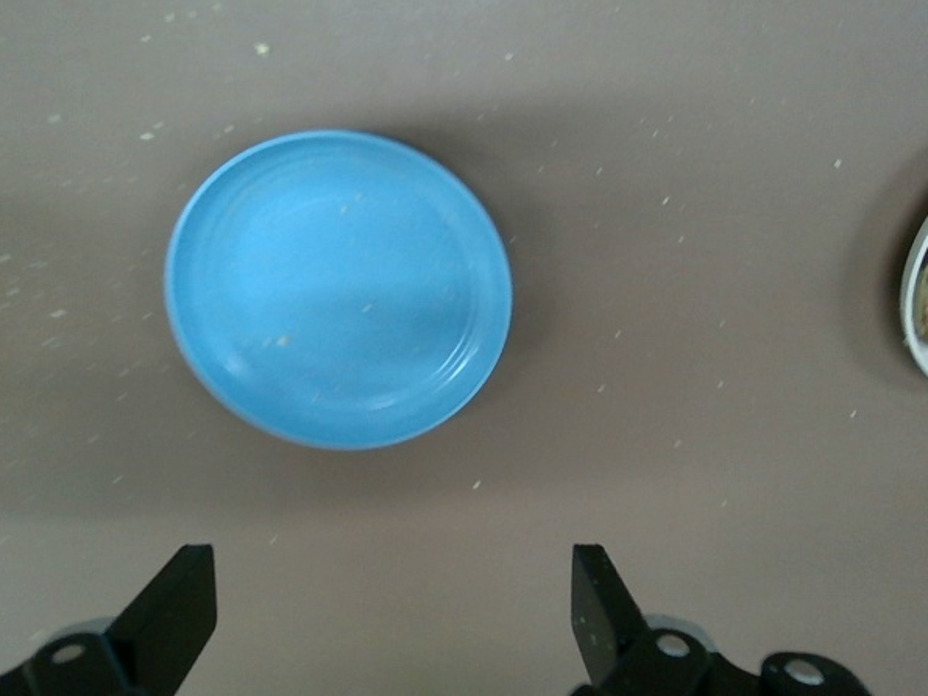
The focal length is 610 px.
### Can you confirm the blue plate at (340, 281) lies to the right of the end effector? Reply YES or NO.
NO

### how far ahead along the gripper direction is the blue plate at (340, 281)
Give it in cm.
20.9 cm

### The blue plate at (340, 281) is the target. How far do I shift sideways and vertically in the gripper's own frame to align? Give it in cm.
4.7 cm to the left; 7.2 cm up

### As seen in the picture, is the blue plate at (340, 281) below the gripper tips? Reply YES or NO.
NO

